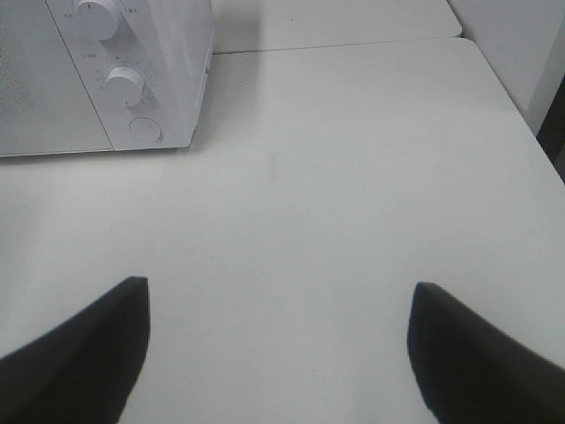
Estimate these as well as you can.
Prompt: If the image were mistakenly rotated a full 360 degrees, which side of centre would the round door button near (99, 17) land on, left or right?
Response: Left

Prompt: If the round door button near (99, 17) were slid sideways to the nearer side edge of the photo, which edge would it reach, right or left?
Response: Left

